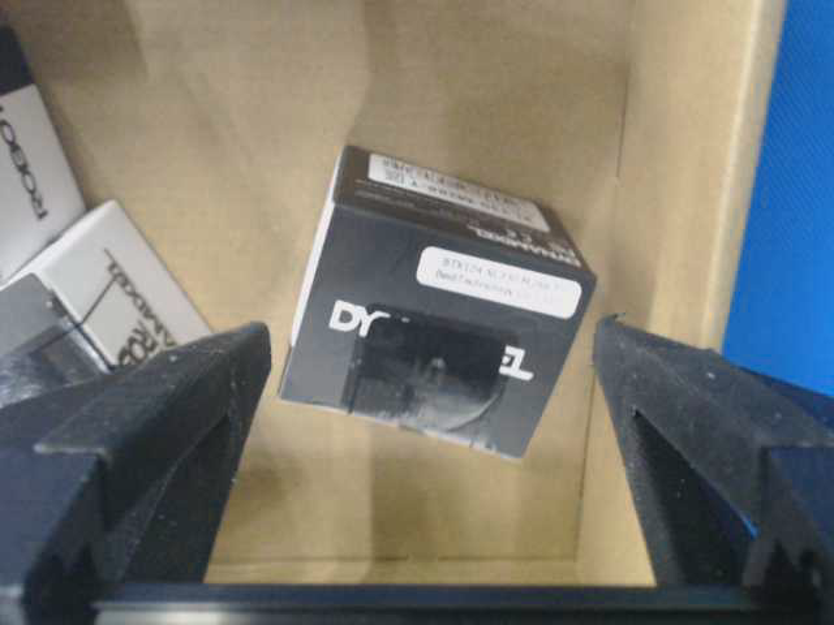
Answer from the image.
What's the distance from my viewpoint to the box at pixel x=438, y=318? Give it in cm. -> 18.1 centimeters
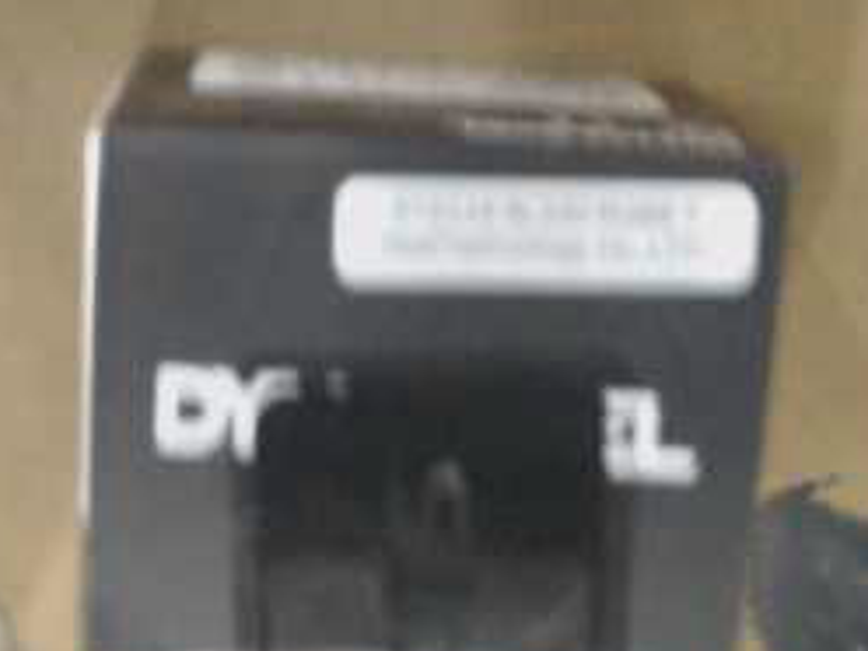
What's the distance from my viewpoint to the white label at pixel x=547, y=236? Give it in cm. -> 18.8 centimeters
